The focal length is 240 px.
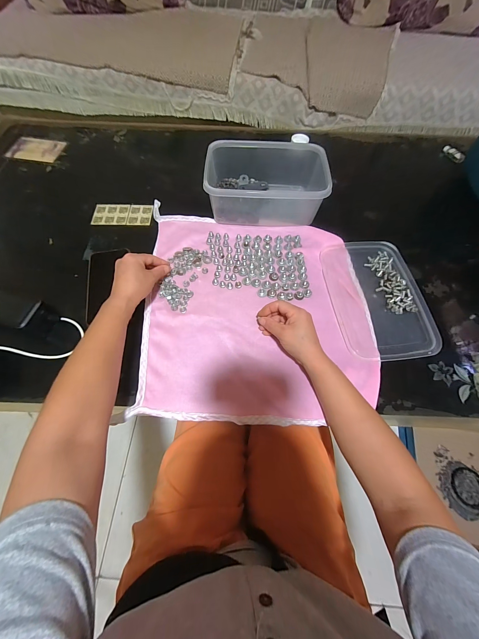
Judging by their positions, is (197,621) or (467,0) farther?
(467,0)

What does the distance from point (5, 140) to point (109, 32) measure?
805 millimetres

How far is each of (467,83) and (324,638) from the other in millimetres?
1496

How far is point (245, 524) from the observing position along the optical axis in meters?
0.390

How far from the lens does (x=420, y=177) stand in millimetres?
608

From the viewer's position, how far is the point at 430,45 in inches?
38.57

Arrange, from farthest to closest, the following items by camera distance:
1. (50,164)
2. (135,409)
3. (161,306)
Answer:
1. (50,164)
2. (161,306)
3. (135,409)

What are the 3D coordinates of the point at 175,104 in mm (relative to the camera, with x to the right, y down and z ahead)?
(-253, -858, 973)

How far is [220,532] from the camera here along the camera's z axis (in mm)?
355

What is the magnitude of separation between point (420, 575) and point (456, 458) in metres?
0.757

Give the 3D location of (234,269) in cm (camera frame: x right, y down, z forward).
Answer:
(-1.1, -9.7, 47.6)

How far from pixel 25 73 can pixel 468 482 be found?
6.699 feet

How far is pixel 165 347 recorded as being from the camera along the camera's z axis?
0.411 meters

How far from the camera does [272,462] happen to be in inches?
15.40

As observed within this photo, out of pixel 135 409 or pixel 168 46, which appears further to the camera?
pixel 168 46

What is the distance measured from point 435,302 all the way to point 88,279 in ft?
2.142

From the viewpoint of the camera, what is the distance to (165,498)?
0.378 meters

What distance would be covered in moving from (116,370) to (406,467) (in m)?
0.383

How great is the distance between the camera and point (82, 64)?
89.7 centimetres

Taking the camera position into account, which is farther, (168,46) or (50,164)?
(168,46)

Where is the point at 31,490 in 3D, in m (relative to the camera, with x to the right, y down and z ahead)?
(-0.171, 0.141, 0.201)

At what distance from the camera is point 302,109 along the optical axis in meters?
0.956

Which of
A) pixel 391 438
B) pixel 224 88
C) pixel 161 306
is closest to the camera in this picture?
pixel 391 438
